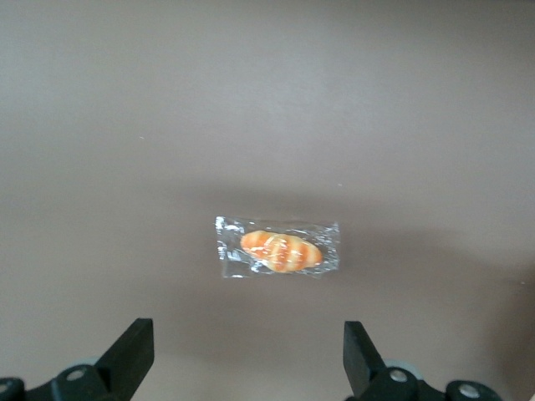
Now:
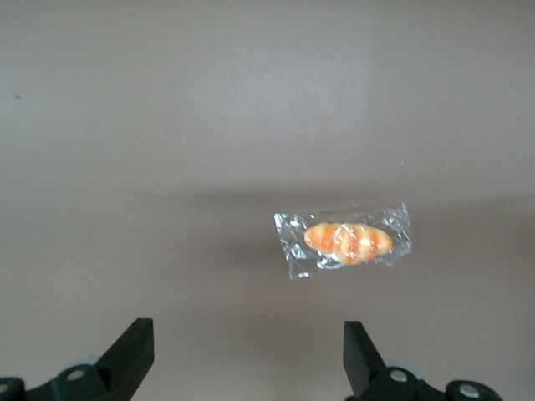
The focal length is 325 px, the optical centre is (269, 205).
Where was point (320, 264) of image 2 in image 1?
[253, 268]
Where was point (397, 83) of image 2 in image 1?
[342, 112]
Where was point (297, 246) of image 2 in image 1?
[233, 248]
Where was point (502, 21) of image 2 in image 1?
[440, 71]
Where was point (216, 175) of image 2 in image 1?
[168, 173]
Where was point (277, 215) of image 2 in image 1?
[218, 218]
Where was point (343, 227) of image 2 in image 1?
[275, 237]
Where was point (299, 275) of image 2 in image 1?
[233, 276]
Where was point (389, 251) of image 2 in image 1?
[316, 265]
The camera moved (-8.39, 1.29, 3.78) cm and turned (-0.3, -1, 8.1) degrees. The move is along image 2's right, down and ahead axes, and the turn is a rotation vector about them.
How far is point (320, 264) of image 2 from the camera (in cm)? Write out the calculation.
Same point in image 1: (253, 268)
Lens distortion: small
Without the rotation = (253, 268) rotated by (0.3, 1, -8.1) degrees = (268, 267)
Disparity in x = 268 − 320 = -52 px
Pixels from centre = 268 − 269 = -1 px
Depth = (focal length × move right − pixels from centre × move ahead) ÷ disparity = (325 × (-8.39) − (-1) × 3.78) ÷ (-52) = (-2726.75 − (-3.78)) ÷ (-52) = -2722.97 ÷ (-52) = 52.4 cm
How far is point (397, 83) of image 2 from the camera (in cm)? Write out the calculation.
Same point in image 1: (342, 112)
Lens distortion: small
Without the rotation = (342, 112) rotated by (0.3, 1, -8.1) degrees = (334, 100)
Disparity in x = 334 − 397 = -63 px
Pixels from centre = 334 − 269 = 65 px
Depth = (focal length × move right − pixels from centre × move ahead) ÷ disparity = (325 × (-8.39) − 65 × 3.78) ÷ (-63) = (-2726.75 − 245.7) ÷ (-63) = -2972.45 ÷ (-63) = 47.2 cm
